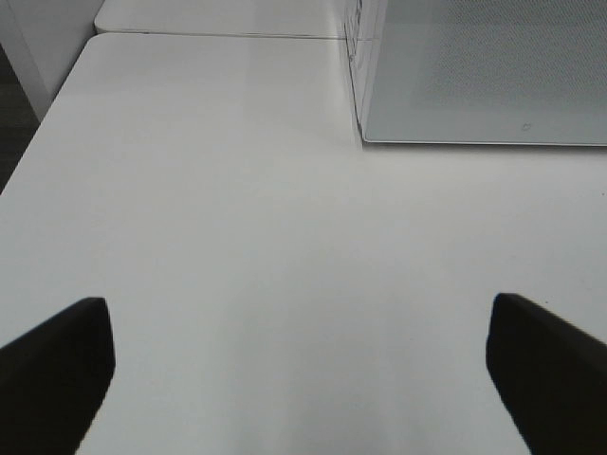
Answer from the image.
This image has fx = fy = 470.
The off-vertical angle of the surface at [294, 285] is 90°.
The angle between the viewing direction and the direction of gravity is 40°.
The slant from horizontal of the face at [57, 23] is 89°.
